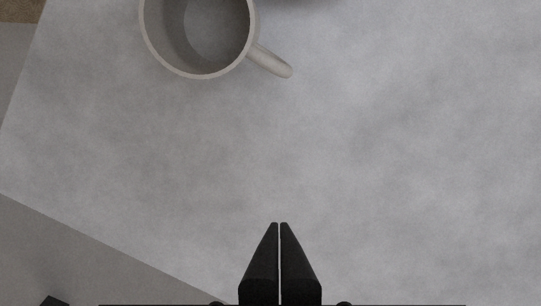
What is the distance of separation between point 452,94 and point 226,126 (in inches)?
8.66

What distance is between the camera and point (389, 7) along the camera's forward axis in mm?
298

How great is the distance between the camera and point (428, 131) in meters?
0.335

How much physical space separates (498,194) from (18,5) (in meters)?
1.015

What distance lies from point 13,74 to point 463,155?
1355mm

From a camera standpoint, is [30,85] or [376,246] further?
[376,246]

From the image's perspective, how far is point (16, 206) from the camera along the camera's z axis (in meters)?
1.304

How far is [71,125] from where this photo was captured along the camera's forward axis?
1.098 ft

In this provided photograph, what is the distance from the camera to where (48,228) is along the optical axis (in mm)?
1335

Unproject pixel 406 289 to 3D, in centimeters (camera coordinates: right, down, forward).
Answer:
(16.1, 16.2, 39.9)

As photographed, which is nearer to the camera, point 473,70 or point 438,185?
point 473,70

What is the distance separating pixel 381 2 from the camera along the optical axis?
11.66 inches

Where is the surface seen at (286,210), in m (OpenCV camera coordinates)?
(0.018, 0.062, 0.365)

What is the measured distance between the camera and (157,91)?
323 millimetres

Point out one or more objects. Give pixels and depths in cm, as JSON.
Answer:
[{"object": "mug", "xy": [206, 36], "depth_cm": 30.2}]

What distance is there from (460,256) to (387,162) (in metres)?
0.149

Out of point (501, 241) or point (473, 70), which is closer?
point (473, 70)

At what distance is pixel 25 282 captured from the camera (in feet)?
4.666
